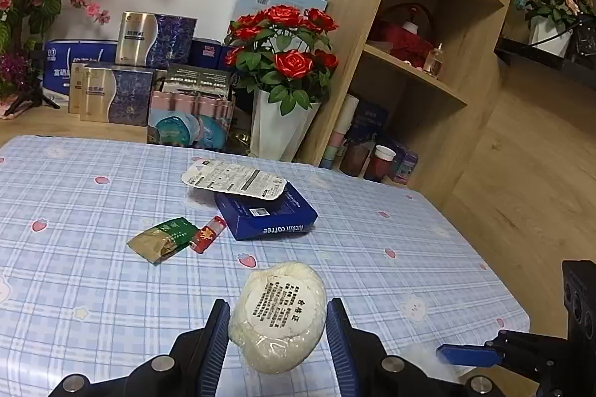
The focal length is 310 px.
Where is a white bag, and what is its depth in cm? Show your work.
Pixel: (279, 319)
Edges: (238, 298), (322, 336)
Apparent span = √((322 - 238)² + (336 - 298)²) = 92 px
True span ≈ 3.9 cm
Depth = focal length · true span / apparent span = 310 · 3.9 / 92 = 13.1 cm
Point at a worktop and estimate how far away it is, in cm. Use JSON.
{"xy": [79, 244], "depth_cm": 35.7}
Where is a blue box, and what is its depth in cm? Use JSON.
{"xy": [266, 217], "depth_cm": 47.4}
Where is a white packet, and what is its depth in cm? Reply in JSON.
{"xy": [234, 180], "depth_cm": 49.4}
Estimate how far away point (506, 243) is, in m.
0.723
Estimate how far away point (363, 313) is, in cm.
41.9
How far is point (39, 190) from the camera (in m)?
0.412
